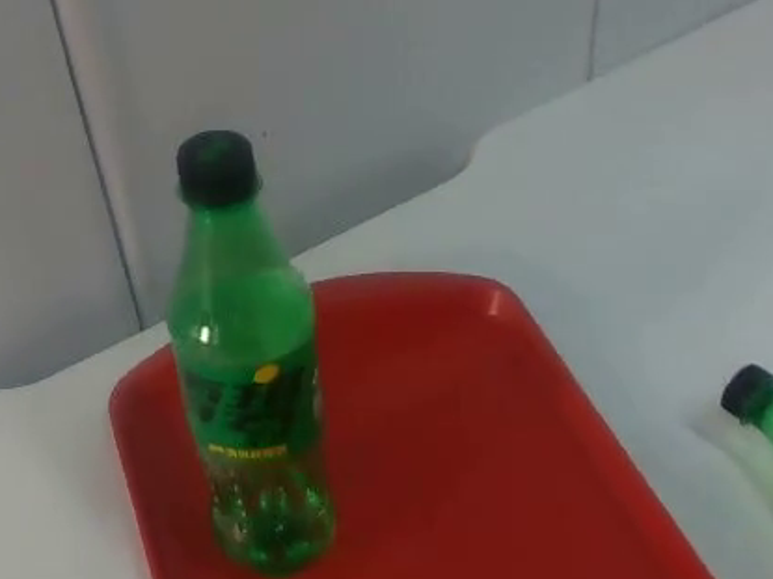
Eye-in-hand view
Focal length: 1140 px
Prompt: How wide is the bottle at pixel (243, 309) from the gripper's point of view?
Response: 58 millimetres.

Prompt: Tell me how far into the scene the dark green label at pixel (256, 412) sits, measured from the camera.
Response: 485 millimetres.

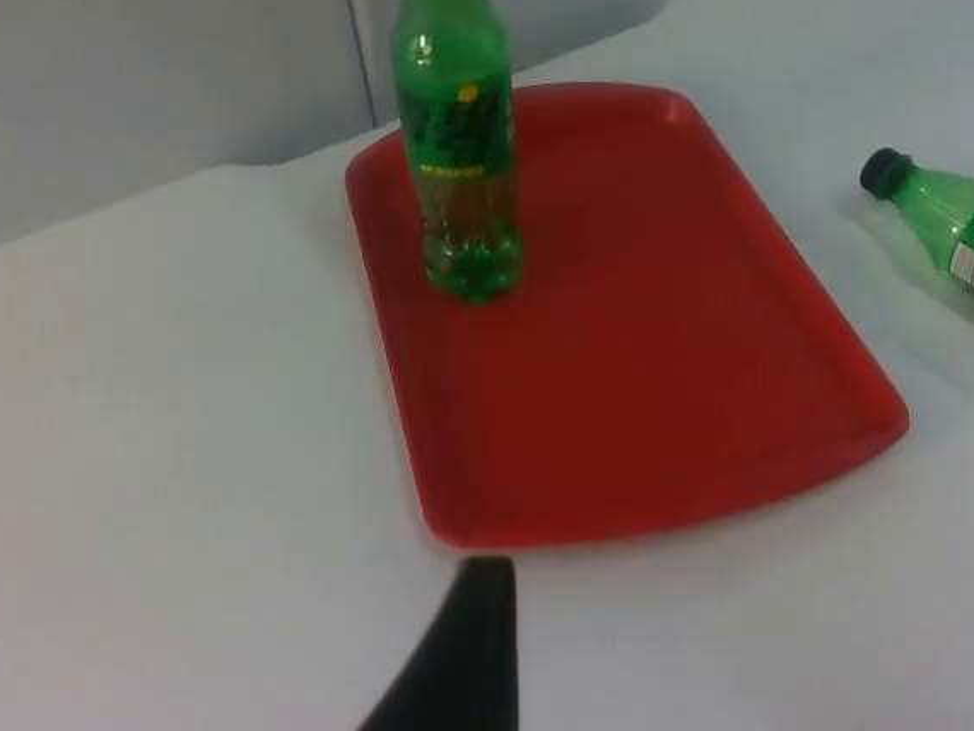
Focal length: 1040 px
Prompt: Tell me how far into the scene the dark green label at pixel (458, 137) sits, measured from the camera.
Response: 550 millimetres.

